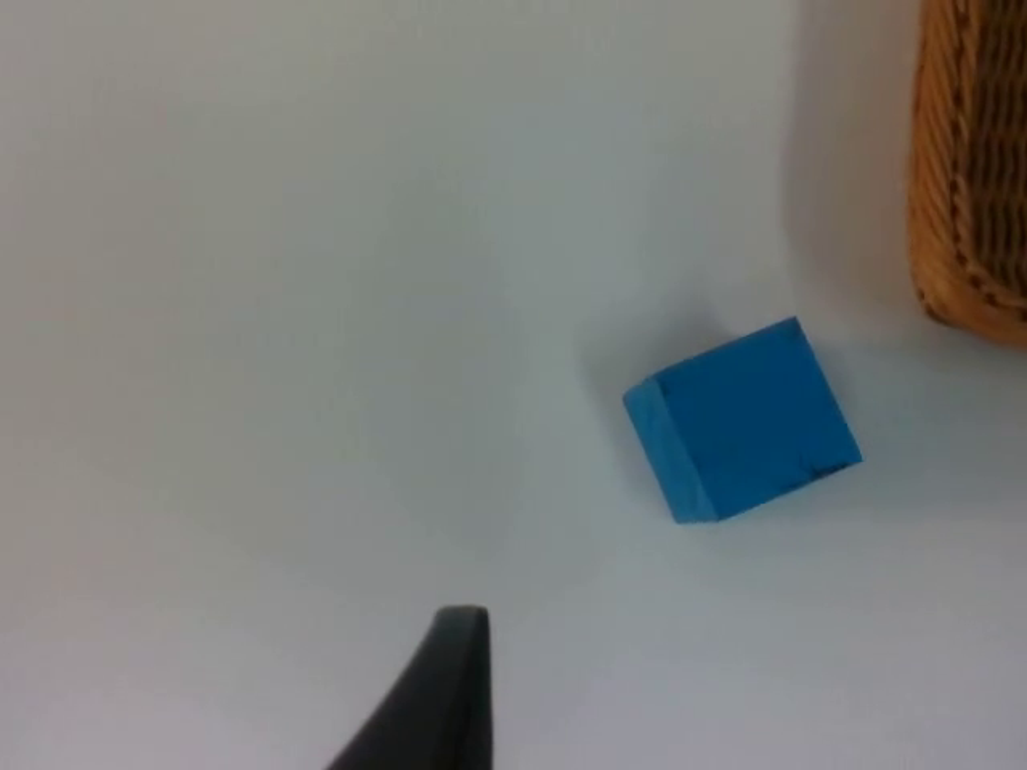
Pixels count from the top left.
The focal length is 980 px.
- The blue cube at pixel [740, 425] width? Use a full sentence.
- The span of the blue cube at pixel [740, 425] from edge to edge is 6.3 cm.
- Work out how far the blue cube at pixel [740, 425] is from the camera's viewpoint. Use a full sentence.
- The depth at the blue cube at pixel [740, 425] is 29.5 cm.
